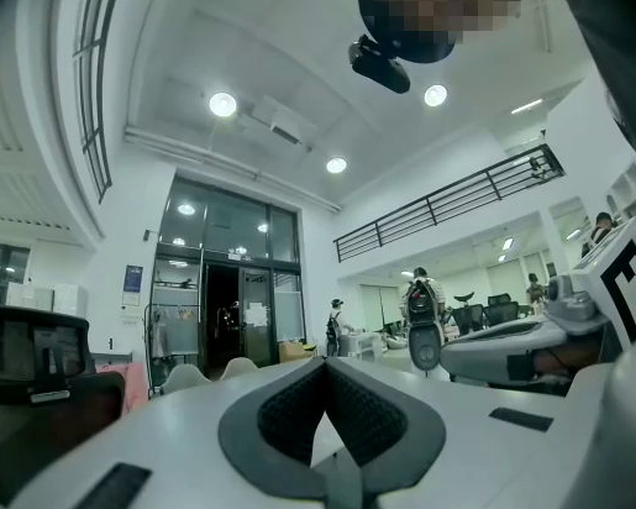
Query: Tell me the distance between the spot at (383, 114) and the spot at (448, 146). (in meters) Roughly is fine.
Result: As the crow flies, the spot at (383, 114) to the spot at (448, 146) is 2.0 m.
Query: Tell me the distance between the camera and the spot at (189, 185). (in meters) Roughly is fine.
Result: From the viewpoint of this photo, the spot at (189, 185) is 4.0 m away.
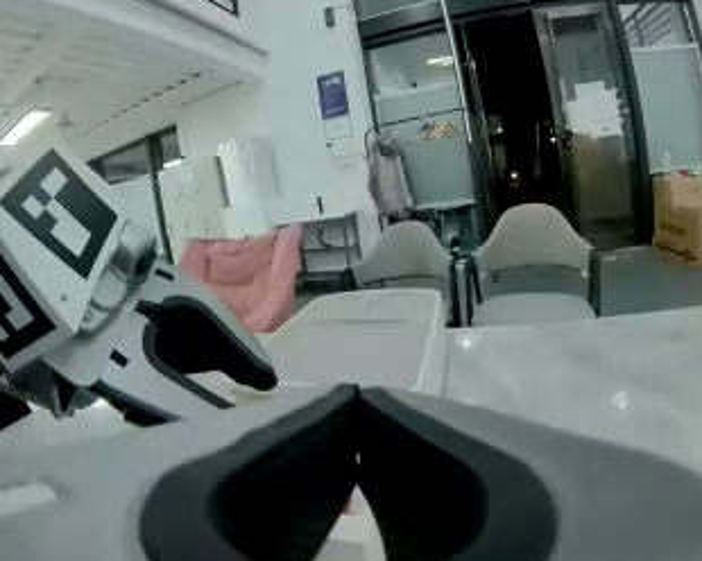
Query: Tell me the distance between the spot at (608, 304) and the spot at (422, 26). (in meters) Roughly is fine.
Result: As the crow flies, the spot at (608, 304) to the spot at (422, 26) is 3.1 m.
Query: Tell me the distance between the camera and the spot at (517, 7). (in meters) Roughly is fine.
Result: From the viewpoint of this photo, the spot at (517, 7) is 2.5 m away.
